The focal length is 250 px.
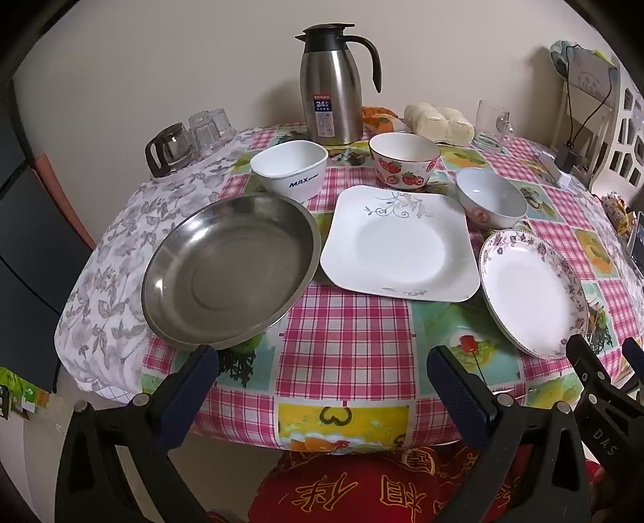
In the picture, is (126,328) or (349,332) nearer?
(349,332)

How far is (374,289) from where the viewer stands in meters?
0.232

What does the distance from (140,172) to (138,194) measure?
37.4 cm

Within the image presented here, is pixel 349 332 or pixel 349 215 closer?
pixel 349 332

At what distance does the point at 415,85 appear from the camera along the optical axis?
1.596 feet

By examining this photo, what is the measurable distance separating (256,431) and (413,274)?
225 millimetres

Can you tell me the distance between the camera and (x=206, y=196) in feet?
1.352

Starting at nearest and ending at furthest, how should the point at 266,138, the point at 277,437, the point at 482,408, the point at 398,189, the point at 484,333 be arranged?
the point at 482,408
the point at 277,437
the point at 484,333
the point at 398,189
the point at 266,138

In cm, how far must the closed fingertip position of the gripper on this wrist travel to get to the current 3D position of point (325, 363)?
9.2

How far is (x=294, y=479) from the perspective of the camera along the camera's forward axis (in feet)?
0.685

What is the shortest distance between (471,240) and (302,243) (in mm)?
222

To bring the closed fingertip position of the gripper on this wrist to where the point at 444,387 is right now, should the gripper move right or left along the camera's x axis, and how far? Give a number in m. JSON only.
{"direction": "right", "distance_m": 0.051}

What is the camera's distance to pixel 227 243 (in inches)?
12.77

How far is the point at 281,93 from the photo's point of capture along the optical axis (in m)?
0.540

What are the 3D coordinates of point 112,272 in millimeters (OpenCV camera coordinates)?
(-382, -8, 332)

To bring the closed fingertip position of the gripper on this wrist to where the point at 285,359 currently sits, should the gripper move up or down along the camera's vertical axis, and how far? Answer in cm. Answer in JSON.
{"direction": "down", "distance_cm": 4.2}

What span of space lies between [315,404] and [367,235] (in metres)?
0.199

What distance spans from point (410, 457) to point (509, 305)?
0.676 feet

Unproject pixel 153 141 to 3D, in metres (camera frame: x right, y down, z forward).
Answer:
(-0.411, -0.333, 0.436)

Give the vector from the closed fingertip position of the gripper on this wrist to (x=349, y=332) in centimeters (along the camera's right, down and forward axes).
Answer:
(2.7, 1.8, 9.9)

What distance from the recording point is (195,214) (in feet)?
1.069

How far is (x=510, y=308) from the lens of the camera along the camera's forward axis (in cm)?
21.4

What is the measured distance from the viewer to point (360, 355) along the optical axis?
8.41 inches

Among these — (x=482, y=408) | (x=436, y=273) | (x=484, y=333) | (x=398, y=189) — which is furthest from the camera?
(x=398, y=189)

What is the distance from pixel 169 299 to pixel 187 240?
0.095 meters

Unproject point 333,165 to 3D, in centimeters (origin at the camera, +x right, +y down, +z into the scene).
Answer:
(2.3, -20.1, 41.5)

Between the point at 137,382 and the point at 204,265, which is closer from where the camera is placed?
the point at 137,382
